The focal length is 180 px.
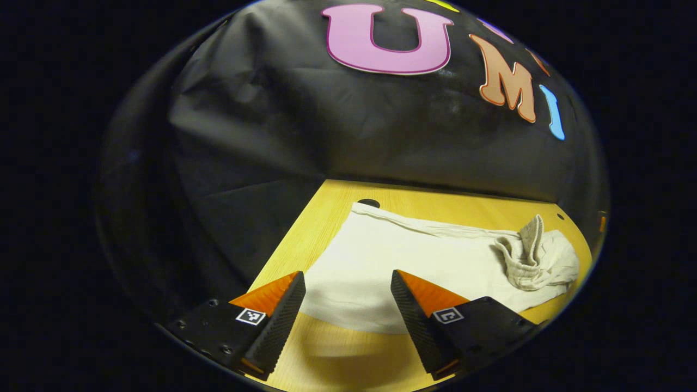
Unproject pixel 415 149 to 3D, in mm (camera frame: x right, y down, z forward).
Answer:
(175, -151, 417)

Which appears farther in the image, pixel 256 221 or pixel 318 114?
pixel 256 221

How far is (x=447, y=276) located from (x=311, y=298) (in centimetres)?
19.9

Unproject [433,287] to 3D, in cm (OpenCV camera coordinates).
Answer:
(6.3, 7.3, 10.3)

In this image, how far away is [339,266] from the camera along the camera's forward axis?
0.793 ft

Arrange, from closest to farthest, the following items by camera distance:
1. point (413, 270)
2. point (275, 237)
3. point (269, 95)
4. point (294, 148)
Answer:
1. point (413, 270)
2. point (269, 95)
3. point (294, 148)
4. point (275, 237)

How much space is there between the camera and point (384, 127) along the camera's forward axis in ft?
1.267

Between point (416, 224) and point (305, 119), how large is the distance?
14.96 inches

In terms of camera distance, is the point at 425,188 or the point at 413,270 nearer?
the point at 413,270

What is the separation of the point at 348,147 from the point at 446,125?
0.269 meters

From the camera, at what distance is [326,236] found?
0.316 m

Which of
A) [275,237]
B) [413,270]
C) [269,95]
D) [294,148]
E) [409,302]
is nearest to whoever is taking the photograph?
[409,302]

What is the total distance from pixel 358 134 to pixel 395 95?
0.480 ft

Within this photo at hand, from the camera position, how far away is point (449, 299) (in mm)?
82

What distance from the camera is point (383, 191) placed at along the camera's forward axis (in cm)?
48.4

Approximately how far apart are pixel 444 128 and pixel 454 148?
7.2 centimetres

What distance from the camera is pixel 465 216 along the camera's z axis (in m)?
0.363

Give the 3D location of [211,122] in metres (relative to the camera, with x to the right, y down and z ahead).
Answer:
(-0.334, -0.215, 0.287)

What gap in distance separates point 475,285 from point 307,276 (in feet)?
0.838

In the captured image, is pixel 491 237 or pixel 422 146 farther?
pixel 422 146

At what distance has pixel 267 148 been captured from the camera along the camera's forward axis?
419mm

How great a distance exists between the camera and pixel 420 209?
39.7 centimetres

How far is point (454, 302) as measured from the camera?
7.7 cm
